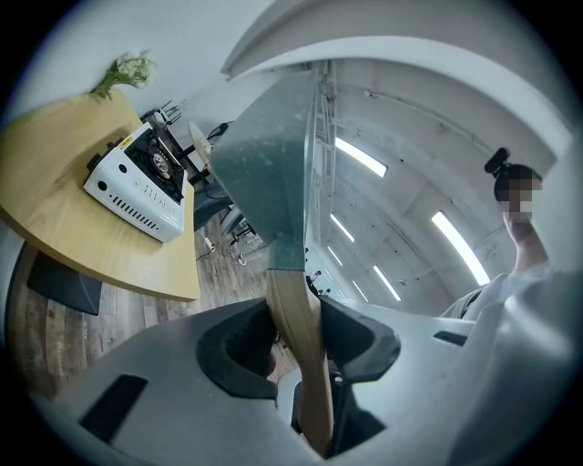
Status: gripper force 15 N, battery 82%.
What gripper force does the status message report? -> The reported gripper force is 15 N.
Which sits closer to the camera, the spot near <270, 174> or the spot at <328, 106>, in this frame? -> spot near <270, 174>
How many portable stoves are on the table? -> There is one portable stove on the table.
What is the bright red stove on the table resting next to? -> The stove is white, not bright red, and it sits on the table near some white flowers.
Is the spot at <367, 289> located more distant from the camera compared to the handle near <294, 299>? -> yes
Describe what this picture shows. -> A gripper holds a wooden-handled tool with a broad, flat head in a bright room, with a portable stove and white flowers on a wooden table to the left and a person standing on the right.
